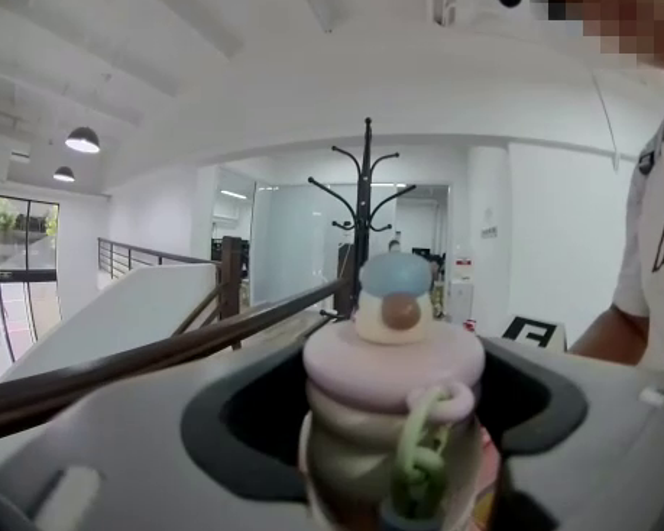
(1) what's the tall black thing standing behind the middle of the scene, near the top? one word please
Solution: coatrack
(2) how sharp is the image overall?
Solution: a bit soft and blurry
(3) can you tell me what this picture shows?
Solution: a pastel pink and cream object with a blue top and a green chain sits up close in a bright white indoor space, with a railing, a black coat rack and glass walls behind it and part of a person on the right.
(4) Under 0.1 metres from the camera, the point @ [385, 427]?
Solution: yes
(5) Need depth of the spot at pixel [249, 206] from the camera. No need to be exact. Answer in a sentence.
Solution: The picture puts the spot at pixel [249, 206] at a depth of 4.1 metres.
